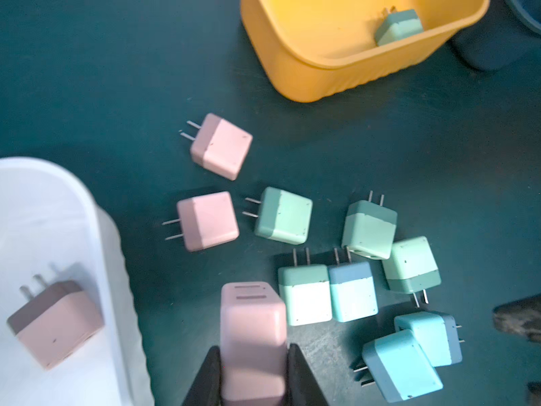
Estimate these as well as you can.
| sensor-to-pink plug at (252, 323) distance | 0.071 metres. |
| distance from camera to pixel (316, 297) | 0.192 metres. |
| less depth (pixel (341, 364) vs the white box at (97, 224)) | The white box at (97, 224). |
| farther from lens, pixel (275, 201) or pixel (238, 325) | Pixel (275, 201). |
